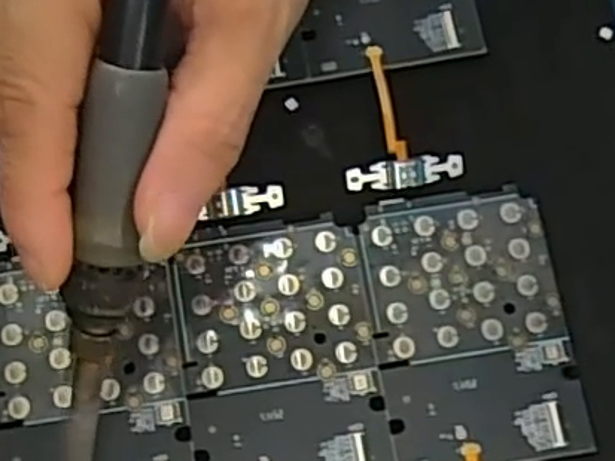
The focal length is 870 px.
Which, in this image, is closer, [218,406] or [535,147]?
[218,406]

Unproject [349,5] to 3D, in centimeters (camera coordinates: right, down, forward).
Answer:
(1.3, -7.1, 27.9)

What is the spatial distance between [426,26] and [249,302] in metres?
0.104

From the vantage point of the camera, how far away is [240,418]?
24.6 centimetres

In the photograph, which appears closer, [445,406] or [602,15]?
[445,406]

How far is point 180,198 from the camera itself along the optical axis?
0.188 m

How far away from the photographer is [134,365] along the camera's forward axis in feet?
0.814

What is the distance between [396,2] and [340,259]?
85 millimetres

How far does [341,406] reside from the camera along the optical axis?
0.249m

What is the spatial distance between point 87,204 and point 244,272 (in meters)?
0.075

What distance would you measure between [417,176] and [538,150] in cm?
3.8

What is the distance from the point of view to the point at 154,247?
189 mm

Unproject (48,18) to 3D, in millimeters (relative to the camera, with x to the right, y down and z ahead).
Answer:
(-52, -42, 172)

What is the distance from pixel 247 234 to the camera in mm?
260

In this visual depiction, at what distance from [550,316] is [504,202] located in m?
0.036

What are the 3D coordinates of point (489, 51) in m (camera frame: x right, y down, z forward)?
(0.056, -0.056, 0.280)

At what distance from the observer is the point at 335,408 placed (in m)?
0.249

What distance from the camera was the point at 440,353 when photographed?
10.02 inches

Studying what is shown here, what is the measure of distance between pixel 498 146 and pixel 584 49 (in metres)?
0.046

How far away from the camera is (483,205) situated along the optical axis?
0.266 meters
